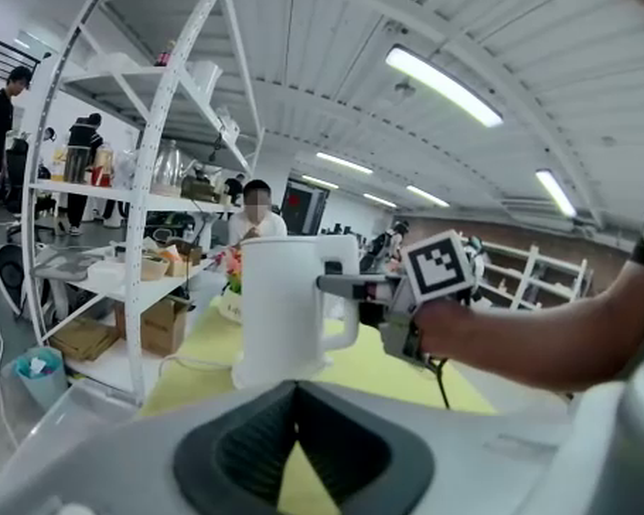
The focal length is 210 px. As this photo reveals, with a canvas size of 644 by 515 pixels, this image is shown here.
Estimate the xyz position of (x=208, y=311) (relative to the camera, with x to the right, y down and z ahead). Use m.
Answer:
(-0.304, 0.146, 0.514)

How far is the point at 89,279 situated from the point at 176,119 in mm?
895

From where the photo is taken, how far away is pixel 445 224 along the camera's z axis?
5505mm

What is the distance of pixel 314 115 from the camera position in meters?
3.35

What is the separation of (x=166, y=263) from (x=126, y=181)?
382mm

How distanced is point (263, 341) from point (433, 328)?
23.1 cm

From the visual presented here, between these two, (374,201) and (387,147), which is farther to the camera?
(374,201)

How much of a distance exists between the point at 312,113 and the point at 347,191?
2250 millimetres

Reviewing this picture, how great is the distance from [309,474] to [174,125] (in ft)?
4.99

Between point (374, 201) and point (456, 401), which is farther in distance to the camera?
point (374, 201)

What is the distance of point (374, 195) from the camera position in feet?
17.21

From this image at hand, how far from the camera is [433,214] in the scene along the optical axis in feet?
17.83

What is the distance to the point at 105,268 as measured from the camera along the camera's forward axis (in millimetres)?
541

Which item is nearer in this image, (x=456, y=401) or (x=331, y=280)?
(x=331, y=280)

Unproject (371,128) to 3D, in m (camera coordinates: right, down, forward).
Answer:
(0.795, -1.978, 3.069)

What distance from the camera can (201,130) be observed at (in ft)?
3.32

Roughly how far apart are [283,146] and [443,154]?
11.898 ft

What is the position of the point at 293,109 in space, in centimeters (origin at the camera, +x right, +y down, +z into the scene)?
(-40.5, -252.5, 327.0)

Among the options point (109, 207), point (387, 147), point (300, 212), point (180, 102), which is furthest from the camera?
point (300, 212)

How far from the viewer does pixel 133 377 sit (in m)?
0.56

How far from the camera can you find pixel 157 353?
88.5cm

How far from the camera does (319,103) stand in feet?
9.65

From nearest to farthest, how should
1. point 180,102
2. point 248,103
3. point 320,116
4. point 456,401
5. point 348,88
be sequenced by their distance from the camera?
point 456,401 → point 180,102 → point 248,103 → point 348,88 → point 320,116
